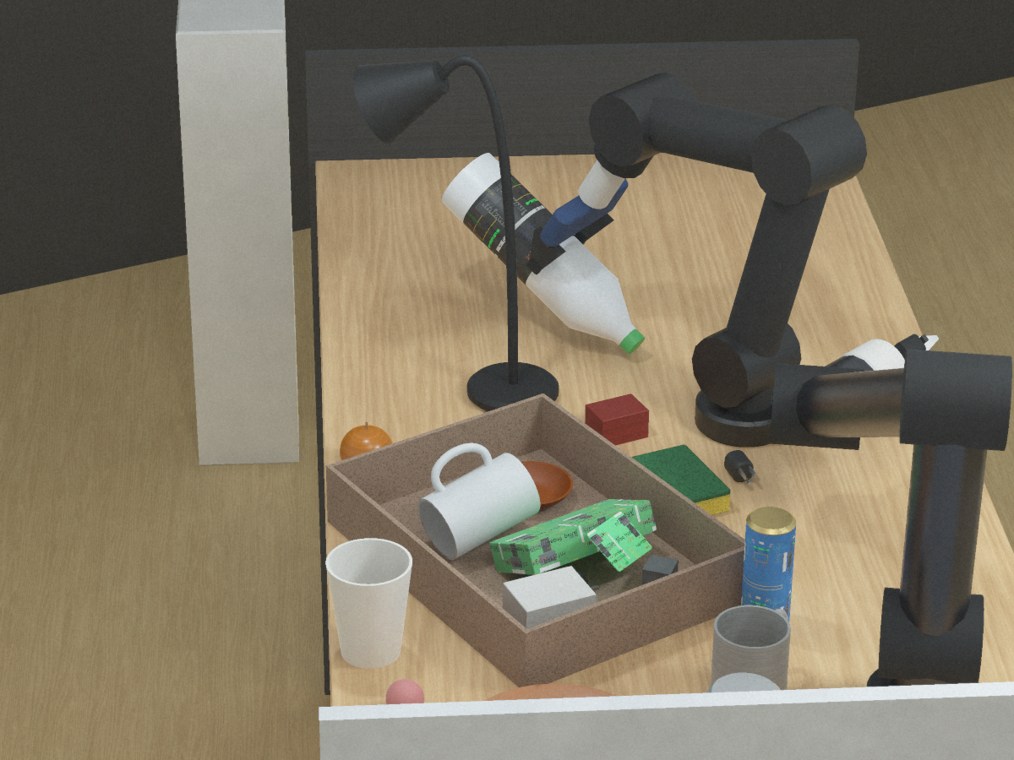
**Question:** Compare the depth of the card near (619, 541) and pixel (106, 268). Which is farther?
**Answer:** Pixel (106, 268)

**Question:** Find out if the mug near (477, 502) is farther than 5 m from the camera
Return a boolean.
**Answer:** False

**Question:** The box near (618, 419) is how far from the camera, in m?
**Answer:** Around 3.36 m

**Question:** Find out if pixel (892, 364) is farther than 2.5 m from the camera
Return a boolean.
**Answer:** True

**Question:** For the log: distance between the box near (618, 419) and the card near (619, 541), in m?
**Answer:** Around 0.31 m

